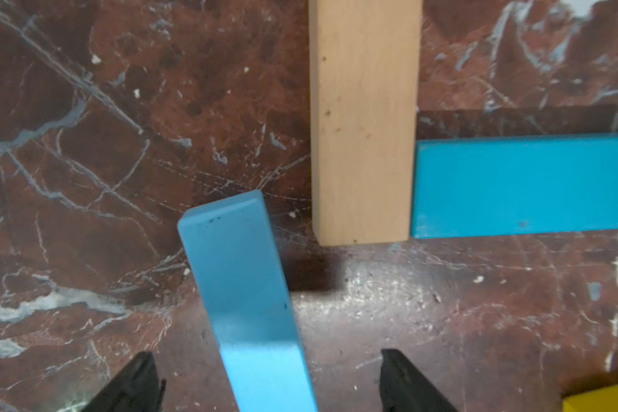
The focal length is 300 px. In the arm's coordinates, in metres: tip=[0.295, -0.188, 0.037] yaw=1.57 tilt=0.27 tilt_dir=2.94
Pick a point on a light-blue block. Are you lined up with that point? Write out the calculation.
Light-blue block: pixel (226, 235)
Spot straight below the gripper: (265, 339)
Error right in the picture ≈ -0.013 m
Error up in the picture ≈ 0.037 m
Picture right, in the arm's axes = (cos(yaw), sin(yaw)) = (cos(1.57), sin(1.57)) = (0.001, 1.000)
Picture up, in the arm's axes = (-sin(yaw), cos(yaw)) = (-1.000, 0.001)
Move = error right · picture right + error up · picture up = -0.013 · (0.001, 1.000) + 0.037 · (-1.000, 0.001) = (-0.037, -0.013) m
New position = tip + move = (0.295, -0.188) + (-0.037, -0.013) = (0.258, -0.201) m
Distance to move = √((-0.037)² + (-0.013)²) = 0.039 m
Lined up (within 0.02 m)? 0.039 ≥ 0.02, so no
